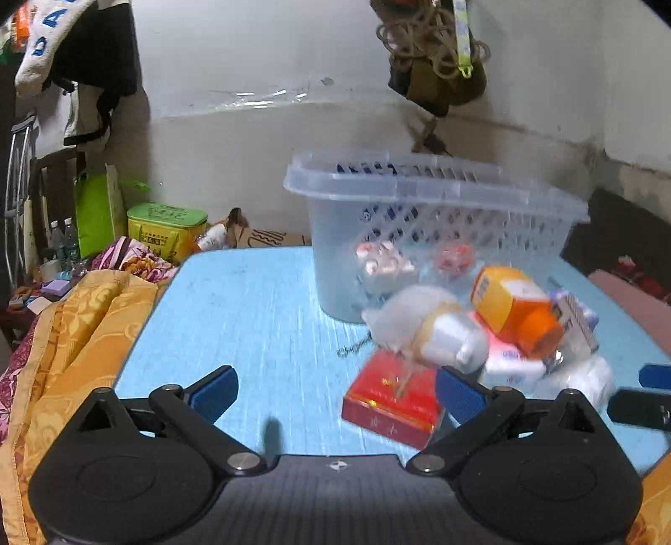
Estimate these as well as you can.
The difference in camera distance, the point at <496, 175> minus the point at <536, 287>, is 14.0 centimetres.
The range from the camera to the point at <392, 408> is 16.2 centimetres.
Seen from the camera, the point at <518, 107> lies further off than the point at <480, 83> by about 19.4 centimetres.
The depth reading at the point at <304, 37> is 71.6 centimetres.
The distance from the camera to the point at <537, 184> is 29.3 centimetres.
